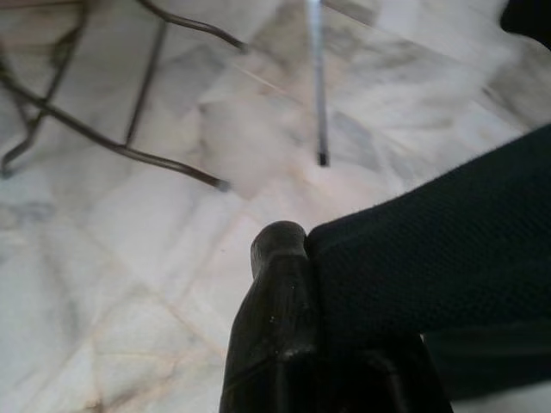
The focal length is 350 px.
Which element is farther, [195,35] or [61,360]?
[195,35]

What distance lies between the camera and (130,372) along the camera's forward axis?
681mm

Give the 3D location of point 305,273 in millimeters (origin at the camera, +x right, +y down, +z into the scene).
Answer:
(4, 12, 65)

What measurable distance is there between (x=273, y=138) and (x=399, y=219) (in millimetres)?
830

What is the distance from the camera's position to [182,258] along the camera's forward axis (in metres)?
0.770

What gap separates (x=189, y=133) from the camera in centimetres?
90.6

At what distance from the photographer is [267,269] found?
0.070 meters

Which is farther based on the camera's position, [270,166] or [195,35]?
[195,35]

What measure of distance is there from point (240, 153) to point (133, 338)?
47.5 cm

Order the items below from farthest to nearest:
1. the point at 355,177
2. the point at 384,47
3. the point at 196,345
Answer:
the point at 384,47 → the point at 355,177 → the point at 196,345

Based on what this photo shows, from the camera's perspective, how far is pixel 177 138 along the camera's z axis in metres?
0.903

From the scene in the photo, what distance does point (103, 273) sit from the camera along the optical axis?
78.1 cm

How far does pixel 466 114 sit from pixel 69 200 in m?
1.005

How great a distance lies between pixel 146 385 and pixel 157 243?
289mm

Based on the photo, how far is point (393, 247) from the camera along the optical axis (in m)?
0.063

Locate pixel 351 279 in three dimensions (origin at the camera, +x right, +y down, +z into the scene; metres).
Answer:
(0.013, 0.013, 0.063)

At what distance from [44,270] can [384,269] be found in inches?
37.10

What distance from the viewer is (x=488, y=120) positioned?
843mm

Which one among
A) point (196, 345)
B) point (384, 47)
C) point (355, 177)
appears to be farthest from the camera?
point (384, 47)

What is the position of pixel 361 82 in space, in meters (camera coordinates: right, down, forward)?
(0.211, -0.333, 0.925)

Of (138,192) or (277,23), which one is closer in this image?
(138,192)

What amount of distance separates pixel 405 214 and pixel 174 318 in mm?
729

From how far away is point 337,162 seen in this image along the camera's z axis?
2.736 ft
